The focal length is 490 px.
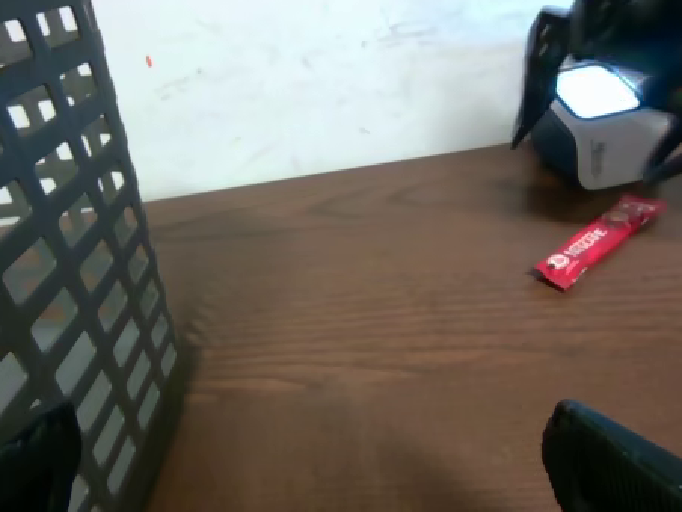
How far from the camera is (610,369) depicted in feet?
0.980

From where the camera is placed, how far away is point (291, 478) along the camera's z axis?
10.35 inches

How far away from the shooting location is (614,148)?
442mm

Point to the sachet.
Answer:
(599, 240)

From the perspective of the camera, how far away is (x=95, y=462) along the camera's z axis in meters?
0.209

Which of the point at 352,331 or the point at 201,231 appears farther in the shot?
the point at 201,231

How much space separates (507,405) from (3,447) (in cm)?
26.4

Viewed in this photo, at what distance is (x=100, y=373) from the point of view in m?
0.222

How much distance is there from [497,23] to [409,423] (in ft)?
1.455

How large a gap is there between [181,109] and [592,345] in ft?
1.543

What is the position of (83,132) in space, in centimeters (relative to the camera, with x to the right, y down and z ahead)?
(-11.5, -5.5, 21.1)

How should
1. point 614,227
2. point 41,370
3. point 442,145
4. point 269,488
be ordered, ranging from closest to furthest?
point 41,370 < point 269,488 < point 614,227 < point 442,145

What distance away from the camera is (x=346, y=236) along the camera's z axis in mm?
466

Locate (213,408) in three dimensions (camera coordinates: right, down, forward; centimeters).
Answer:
(-8.2, 9.8, 31.0)

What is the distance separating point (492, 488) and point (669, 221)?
0.972ft

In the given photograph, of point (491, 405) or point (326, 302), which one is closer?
point (491, 405)

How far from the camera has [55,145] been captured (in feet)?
0.597

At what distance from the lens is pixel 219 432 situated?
0.293 metres
